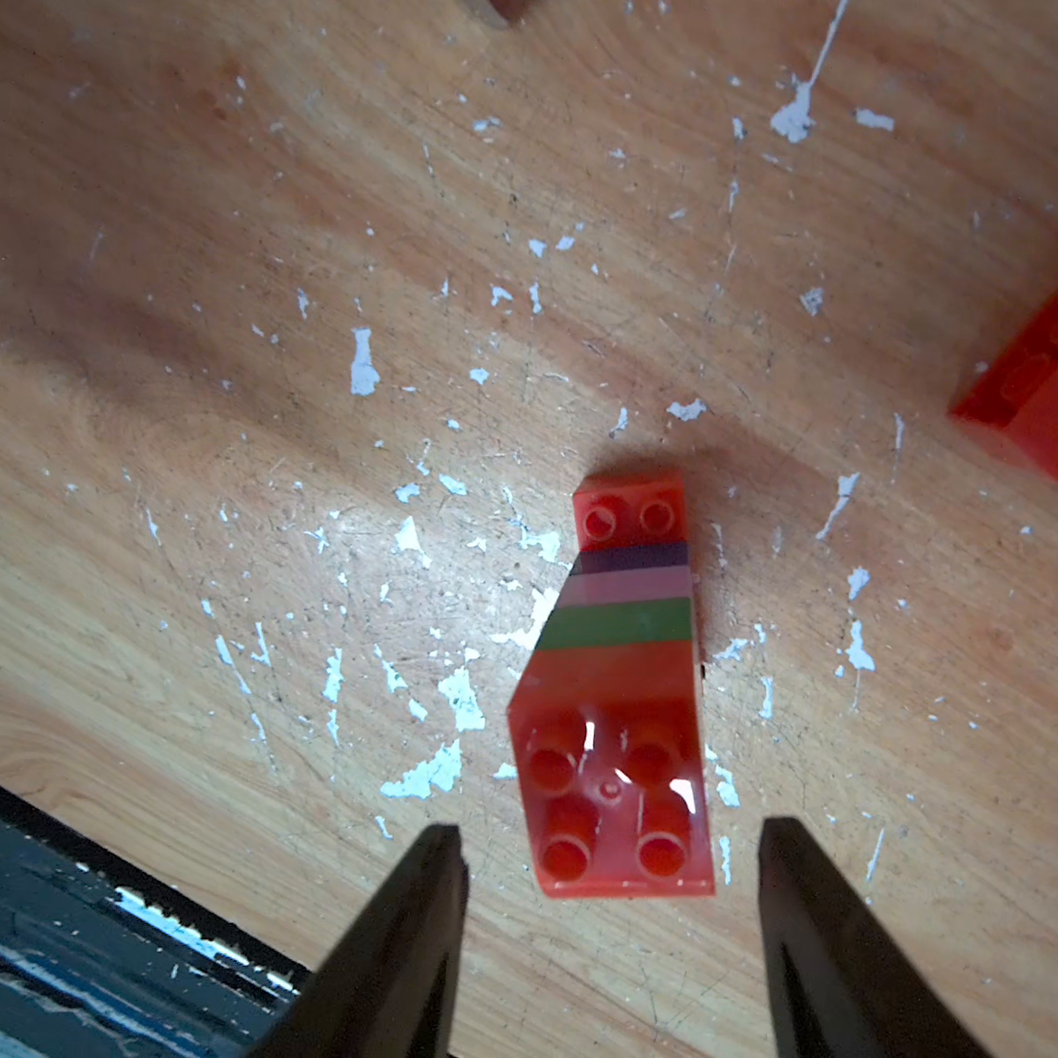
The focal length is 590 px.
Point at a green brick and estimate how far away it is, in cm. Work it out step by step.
Location: (626, 622)
Edges: (543, 630), (690, 618)
Size in pixels = sqrt((690 - 543)^2 + (630 - 618)^2) = 147 px
Real size ≈ 3.3 cm
Depth = focal length * real size / size in pixels = 590 * 3.3 / 147 = 13.2 cm
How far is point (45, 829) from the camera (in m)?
0.256
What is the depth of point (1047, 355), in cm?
15.0
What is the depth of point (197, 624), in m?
0.218
